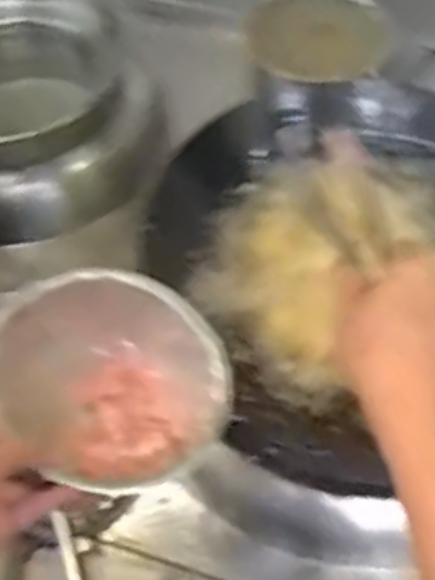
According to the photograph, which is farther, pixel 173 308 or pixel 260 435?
pixel 260 435

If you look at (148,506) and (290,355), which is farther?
(148,506)

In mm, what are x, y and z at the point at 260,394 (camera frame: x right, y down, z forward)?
(39, 94, 812)

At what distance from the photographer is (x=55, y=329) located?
684 mm

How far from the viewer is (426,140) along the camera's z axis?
950mm

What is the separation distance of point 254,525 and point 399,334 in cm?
44.7

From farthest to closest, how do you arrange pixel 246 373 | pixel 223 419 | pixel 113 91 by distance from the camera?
pixel 113 91 > pixel 246 373 > pixel 223 419

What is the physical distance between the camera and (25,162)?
1110 mm

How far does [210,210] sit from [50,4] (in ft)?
1.589

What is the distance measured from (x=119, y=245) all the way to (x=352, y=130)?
399 millimetres

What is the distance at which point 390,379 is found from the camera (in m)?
0.483

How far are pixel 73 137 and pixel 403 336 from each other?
0.696 m

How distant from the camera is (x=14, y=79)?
50.19 inches

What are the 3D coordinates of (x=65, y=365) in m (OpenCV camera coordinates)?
(-0.119, 0.059, 0.711)

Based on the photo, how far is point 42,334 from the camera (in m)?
0.684

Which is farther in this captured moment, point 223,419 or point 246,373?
point 246,373

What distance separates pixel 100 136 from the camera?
1115 millimetres

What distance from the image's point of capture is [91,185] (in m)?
1.170

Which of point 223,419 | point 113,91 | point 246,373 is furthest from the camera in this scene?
point 113,91

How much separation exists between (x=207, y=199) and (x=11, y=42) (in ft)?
1.572

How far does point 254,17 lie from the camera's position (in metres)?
1.170

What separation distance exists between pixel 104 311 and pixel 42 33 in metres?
0.708

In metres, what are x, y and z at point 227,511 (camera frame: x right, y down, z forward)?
(0.009, 0.214, 0.869)
